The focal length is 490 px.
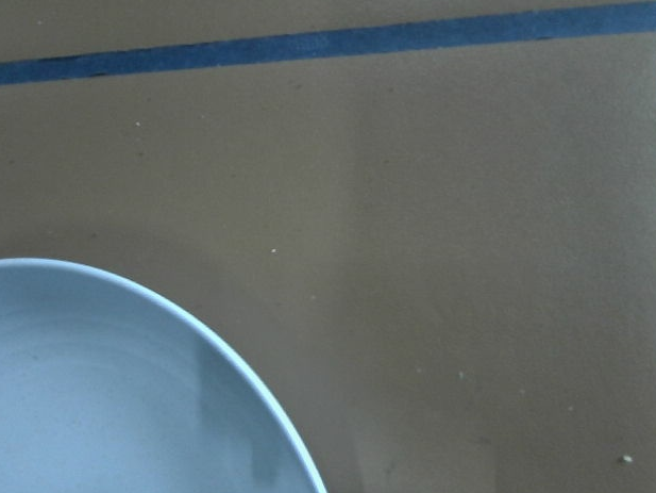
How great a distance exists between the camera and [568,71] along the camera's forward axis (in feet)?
0.534

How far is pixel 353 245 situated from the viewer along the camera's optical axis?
0.174m

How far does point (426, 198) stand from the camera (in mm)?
170

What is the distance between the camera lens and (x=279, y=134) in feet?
0.600

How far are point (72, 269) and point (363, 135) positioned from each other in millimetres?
111

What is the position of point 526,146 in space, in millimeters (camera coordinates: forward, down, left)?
(164, -33, -66)

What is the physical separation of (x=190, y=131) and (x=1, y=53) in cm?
9.9

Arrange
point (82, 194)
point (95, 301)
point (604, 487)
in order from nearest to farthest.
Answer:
point (604, 487) < point (95, 301) < point (82, 194)

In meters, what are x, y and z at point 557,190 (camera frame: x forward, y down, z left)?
(0.161, -0.019, -0.075)

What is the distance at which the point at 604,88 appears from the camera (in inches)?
6.30

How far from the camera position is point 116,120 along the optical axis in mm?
198

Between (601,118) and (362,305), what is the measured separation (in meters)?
0.100

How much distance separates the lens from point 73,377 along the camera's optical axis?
0.188 meters

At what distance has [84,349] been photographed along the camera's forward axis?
186mm

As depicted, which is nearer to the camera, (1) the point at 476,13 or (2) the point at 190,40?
(1) the point at 476,13

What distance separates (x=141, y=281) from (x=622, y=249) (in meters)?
0.170

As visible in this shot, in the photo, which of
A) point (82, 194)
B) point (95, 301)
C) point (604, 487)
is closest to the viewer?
point (604, 487)

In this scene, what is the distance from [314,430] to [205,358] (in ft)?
0.150

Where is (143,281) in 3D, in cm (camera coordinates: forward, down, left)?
(19.1, 1.4, 7.2)

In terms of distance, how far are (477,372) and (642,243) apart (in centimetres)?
6.6

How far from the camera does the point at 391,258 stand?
0.171 m

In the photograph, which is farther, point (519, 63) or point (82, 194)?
point (82, 194)

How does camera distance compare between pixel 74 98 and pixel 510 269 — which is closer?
pixel 510 269
